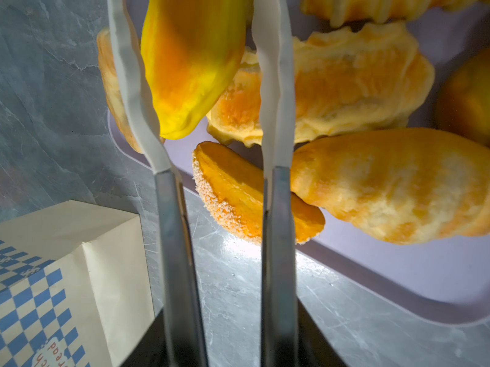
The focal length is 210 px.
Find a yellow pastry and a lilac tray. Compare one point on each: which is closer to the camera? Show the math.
Yellow pastry: at (417, 185), depth ≈ 10.1 cm
Lilac tray: at (446, 279), depth ≈ 16.3 cm
Comparison: 10.1 < 16.3
Closer to the camera: yellow pastry
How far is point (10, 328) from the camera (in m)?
0.167
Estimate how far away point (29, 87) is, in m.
0.312
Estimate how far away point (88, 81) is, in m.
0.262
